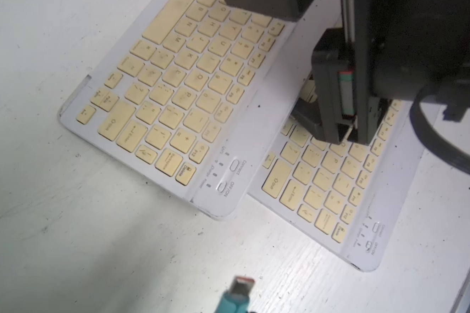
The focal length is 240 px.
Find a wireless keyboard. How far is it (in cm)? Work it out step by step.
Pixel: (183, 104)
Edge pixels: (136, 19), (290, 111)
Apparent size = sqrt((290 - 136)^2 + (111 - 19)^2) = 179 px
Actual size ≈ 14.6 cm
Depth = focal length * actual size / apparent size = 240 * 14.6 / 179 = 19.6 cm
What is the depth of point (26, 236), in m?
0.162
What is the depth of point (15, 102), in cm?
17.6
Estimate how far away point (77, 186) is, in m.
0.172
